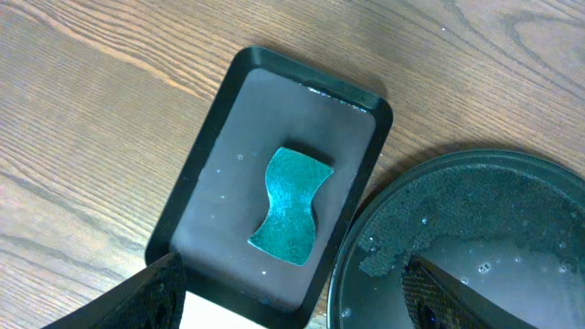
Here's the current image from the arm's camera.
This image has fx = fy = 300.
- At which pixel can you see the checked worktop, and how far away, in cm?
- No checked worktop in view, so I can't say.
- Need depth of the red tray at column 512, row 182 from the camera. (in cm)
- I can't see the red tray here.
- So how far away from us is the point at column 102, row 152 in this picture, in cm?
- Approximately 36 cm
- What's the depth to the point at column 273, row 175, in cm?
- Approximately 33 cm
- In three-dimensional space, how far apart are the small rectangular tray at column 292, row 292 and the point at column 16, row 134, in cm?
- Approximately 39 cm
